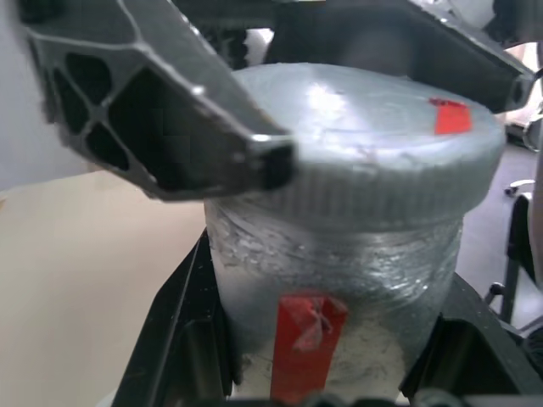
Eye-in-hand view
- how far away is the jar at (335,288) from the camera in this shot
- Approx. 52 mm
- How far apart, point to point, are the jar at (335,288) and point (396,360)?
- Approx. 21 mm
- point (354,153) further than 21 mm from cam
Reply YES or NO.
- YES
- distance from camera to point (90,175)?
- Approx. 558 mm
- Say how far point (354,153) is from point (424,354).
- Approx. 41 mm
- Give me the depth of point (396,360).
- Approx. 60 mm
- Measure point (90,175) to point (395,256), straight line.
- Approx. 603 mm
- Tell me the distance from the camera to point (395,256).
- Approx. 53 mm
